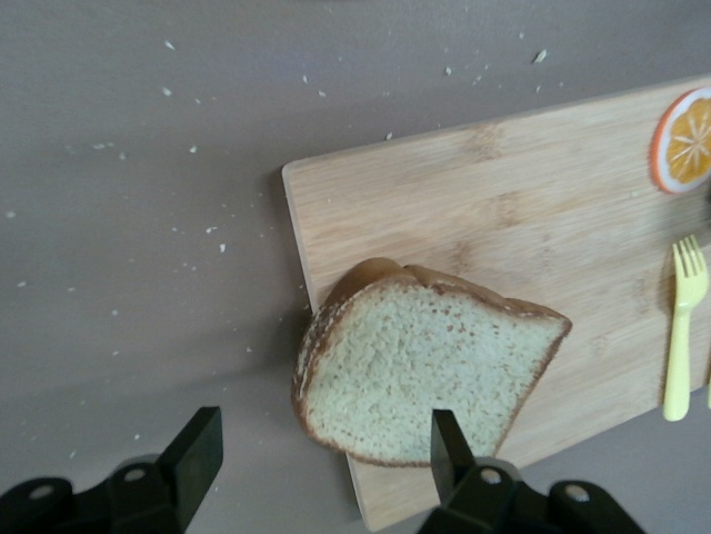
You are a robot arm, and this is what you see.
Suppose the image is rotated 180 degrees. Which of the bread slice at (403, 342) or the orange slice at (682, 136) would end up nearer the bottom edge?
the orange slice
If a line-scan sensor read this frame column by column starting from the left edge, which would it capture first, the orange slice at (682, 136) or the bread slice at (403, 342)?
the bread slice
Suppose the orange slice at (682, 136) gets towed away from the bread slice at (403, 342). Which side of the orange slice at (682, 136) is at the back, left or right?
left
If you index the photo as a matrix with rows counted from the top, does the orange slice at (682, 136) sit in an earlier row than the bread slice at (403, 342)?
yes
